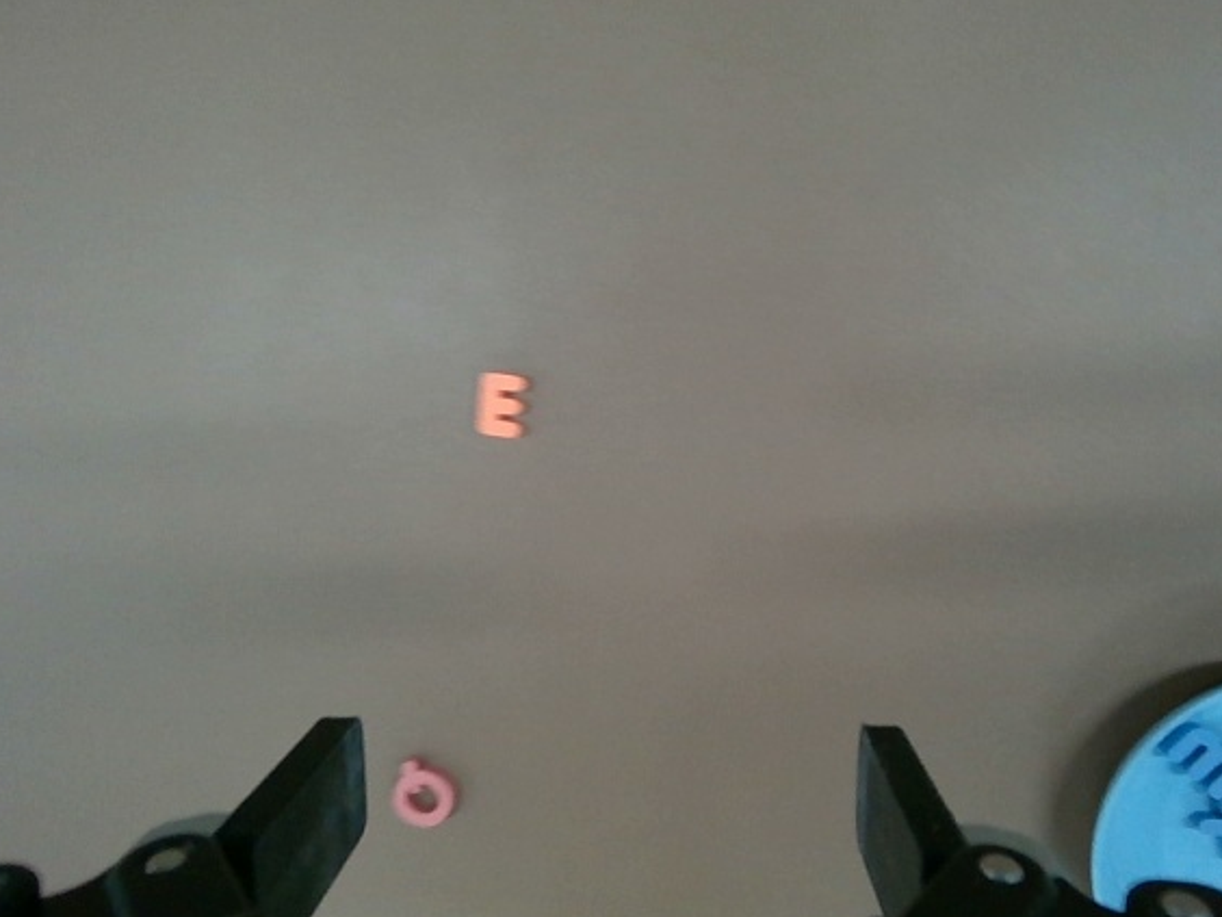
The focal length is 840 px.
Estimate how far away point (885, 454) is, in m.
0.416
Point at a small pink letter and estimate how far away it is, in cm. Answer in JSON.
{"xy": [423, 796], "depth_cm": 45.9}
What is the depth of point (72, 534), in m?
0.457
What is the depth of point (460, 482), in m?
0.435
